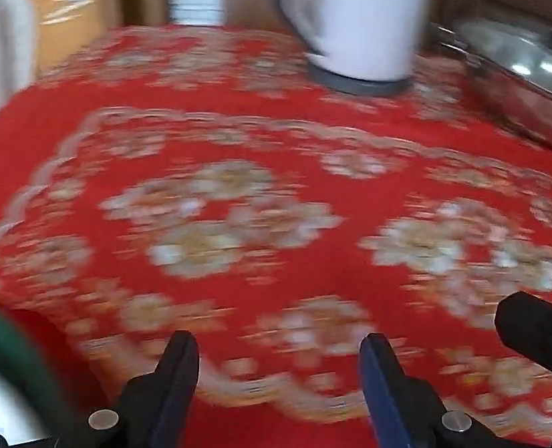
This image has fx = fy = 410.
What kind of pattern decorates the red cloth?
The red cloth has a floral pattern in cream and light brown tones.
What's the camera's distance to the spot at 10,31? No need to be exact.
593 mm
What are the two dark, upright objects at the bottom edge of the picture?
Gripper fingers
How far off is the red floral tablecloth at pixel 256,223 from whoever took this picture? No need to be exact.
300 mm
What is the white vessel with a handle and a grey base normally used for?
It is normally used for holding and pouring liquids.
